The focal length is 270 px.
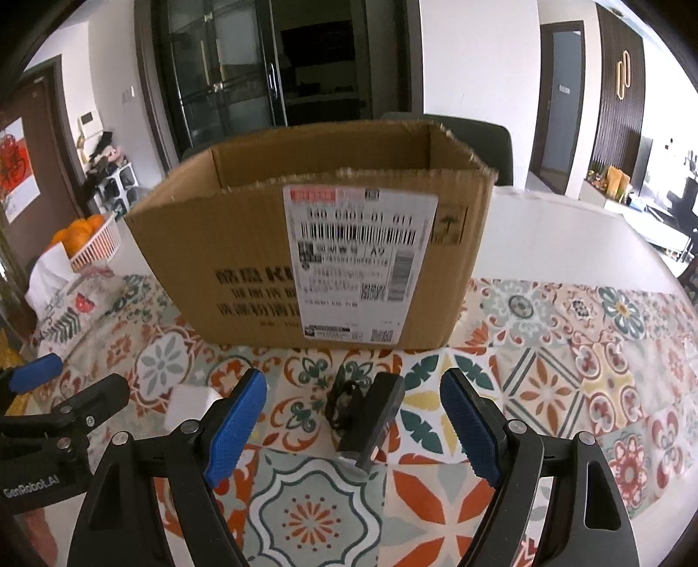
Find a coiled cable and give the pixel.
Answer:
(339, 404)

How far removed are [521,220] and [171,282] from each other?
47.7cm

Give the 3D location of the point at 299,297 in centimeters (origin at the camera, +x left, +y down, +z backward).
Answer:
(3.7, -0.2, -18.1)

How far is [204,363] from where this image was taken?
22.7cm

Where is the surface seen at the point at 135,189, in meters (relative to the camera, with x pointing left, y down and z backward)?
(1.492, -0.763, -1.269)

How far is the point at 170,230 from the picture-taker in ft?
0.459

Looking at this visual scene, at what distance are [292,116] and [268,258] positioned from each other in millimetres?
3307

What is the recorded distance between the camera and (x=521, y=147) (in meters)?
1.036

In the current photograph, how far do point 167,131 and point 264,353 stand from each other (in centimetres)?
181.9

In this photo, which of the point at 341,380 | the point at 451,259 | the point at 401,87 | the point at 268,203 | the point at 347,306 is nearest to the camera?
the point at 268,203

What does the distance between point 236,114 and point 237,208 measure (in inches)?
62.05

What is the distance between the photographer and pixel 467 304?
0.255m

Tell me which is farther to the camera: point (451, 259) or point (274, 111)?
point (274, 111)

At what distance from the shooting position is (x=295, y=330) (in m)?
0.211

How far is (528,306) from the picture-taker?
9.65 inches

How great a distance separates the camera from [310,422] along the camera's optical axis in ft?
0.608

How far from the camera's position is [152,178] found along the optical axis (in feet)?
4.366

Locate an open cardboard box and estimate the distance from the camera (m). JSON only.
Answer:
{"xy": [331, 253], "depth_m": 0.151}
